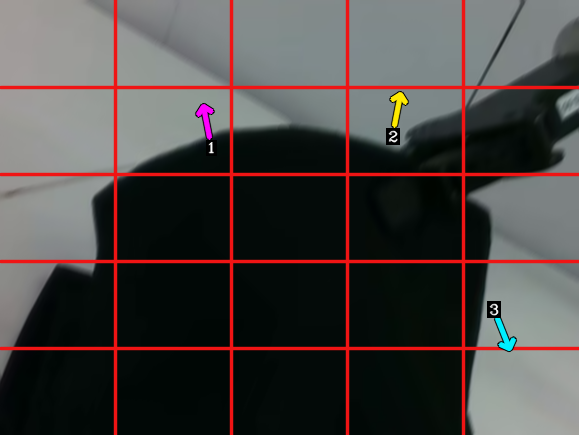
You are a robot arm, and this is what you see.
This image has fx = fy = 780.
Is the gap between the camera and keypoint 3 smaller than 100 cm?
yep
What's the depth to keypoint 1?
around 80.8 cm
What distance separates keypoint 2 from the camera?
around 85.3 cm
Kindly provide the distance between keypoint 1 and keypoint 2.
around 21.5 cm
